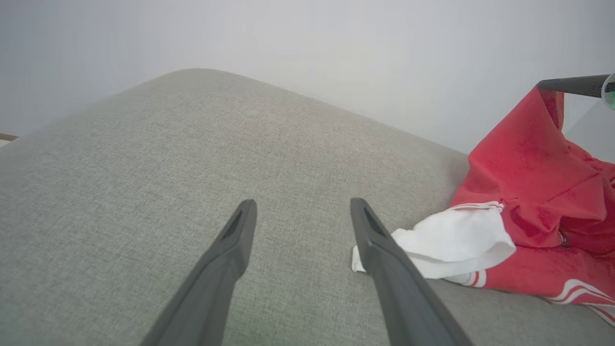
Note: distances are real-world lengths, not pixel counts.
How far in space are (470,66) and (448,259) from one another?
1.805ft

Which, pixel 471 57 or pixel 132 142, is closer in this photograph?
pixel 132 142

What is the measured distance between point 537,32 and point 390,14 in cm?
31.1

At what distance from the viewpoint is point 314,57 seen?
59.5 cm

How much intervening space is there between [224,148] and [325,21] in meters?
0.442

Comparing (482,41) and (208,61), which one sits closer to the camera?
(482,41)

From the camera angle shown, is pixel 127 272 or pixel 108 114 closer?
pixel 127 272

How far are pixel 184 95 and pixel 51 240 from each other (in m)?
0.238

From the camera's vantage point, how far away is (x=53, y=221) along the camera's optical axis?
17.1 cm

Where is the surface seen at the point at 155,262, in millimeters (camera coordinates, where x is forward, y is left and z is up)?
(169, 109, -69)

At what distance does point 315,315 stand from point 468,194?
8.18 inches

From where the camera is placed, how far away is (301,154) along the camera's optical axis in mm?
284

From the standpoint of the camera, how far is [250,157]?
0.261 m

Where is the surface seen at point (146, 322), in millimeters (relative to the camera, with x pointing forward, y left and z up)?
(147, 102, -100)

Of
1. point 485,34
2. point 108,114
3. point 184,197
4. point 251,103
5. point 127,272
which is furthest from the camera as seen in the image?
point 485,34

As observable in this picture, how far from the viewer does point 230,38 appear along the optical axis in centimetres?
60.6

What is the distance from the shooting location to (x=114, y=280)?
0.156 m

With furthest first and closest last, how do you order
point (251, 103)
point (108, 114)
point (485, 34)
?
1. point (485, 34)
2. point (251, 103)
3. point (108, 114)

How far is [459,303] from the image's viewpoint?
0.192 m

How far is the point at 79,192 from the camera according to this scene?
0.190m

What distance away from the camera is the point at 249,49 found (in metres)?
0.614

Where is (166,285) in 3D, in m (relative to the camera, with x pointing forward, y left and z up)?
(0.162, 0.097, -0.082)

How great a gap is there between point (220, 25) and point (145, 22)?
7.74 inches
